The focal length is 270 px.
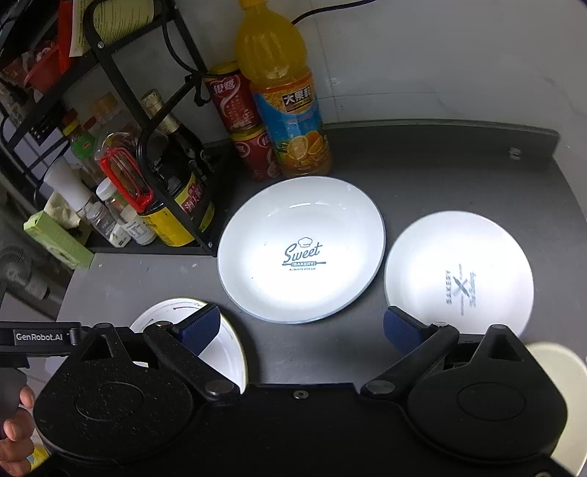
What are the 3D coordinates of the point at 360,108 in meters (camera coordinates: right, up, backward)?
(0.089, 0.201, -0.367)

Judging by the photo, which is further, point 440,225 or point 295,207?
point 295,207

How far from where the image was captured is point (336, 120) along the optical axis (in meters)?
0.393

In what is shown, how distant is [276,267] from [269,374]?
0.128m

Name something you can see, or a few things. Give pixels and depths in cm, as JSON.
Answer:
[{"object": "orange juice bottle", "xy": [286, 103], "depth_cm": 28.3}, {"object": "stacked red cans", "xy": [242, 128], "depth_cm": 35.1}]

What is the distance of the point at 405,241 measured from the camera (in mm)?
278

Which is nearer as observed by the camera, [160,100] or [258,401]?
[258,401]

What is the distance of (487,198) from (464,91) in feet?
0.525

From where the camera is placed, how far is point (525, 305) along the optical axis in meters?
0.201

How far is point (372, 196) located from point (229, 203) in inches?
8.65

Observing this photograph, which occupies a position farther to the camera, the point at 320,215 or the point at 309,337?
the point at 320,215

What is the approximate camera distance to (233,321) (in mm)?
309

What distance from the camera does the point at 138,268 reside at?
0.400 meters

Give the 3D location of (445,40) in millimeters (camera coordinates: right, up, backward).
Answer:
(187, 262, -243)

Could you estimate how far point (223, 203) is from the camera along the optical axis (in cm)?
41.2

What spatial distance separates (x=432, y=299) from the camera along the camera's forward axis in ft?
0.850

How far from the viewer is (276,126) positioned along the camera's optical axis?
1.031ft

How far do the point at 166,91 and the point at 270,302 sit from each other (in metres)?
0.367
